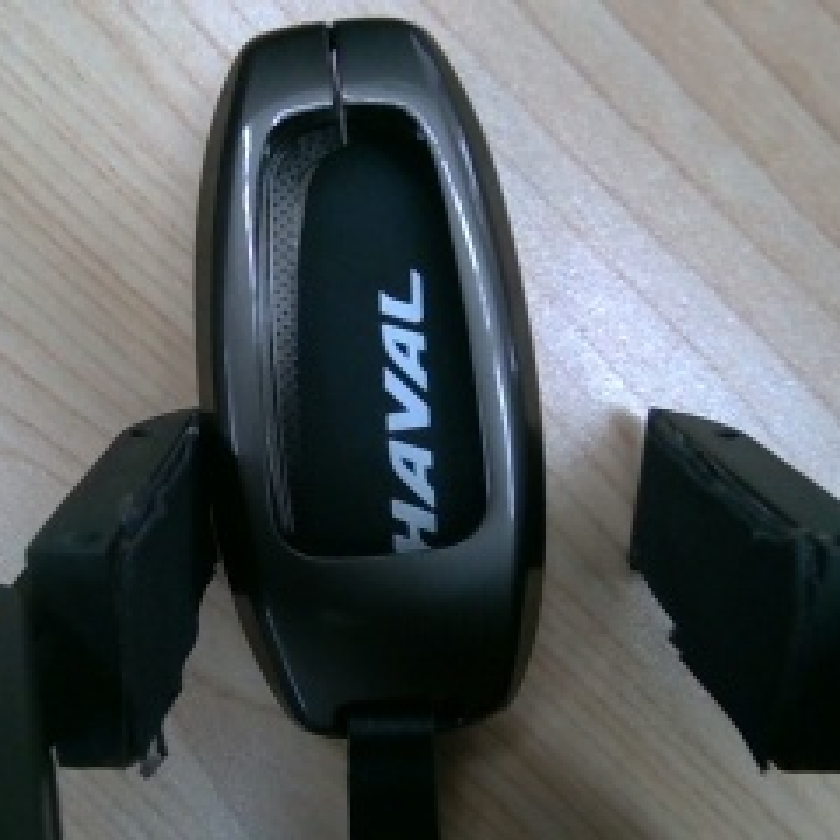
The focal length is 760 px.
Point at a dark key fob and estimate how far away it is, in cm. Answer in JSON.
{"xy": [362, 330], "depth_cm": 8.7}
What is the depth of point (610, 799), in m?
0.107
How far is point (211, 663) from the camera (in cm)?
10.8
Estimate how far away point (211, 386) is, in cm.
8.2
